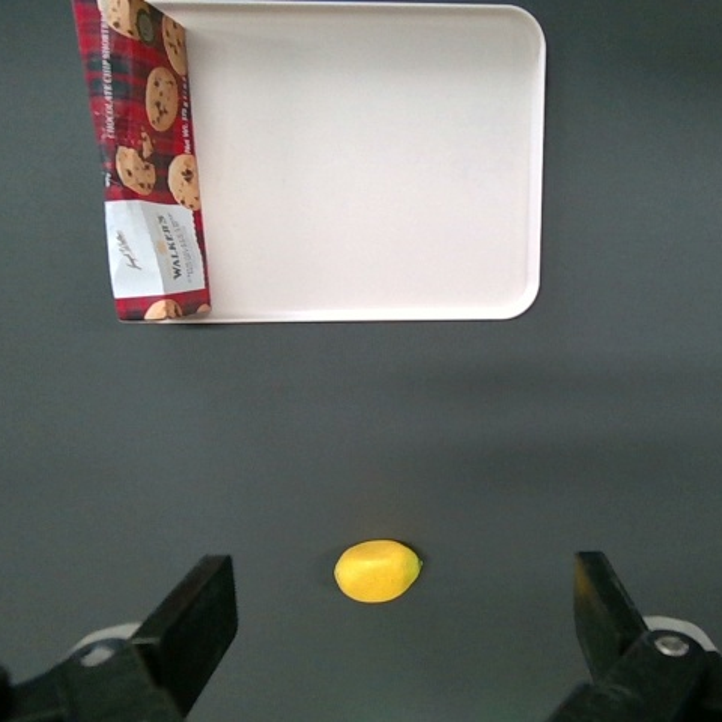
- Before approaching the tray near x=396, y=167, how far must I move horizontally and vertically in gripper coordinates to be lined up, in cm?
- Left 2.8 cm; up 17.0 cm.
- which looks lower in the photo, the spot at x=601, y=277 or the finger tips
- The finger tips.
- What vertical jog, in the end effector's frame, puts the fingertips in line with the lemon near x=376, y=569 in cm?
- Down 20.6 cm.
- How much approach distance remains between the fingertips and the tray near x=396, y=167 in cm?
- 38.9 cm.
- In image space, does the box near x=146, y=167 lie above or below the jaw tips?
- Above.
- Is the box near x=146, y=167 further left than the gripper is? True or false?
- True.
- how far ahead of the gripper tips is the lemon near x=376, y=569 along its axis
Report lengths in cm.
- 37.2 cm.
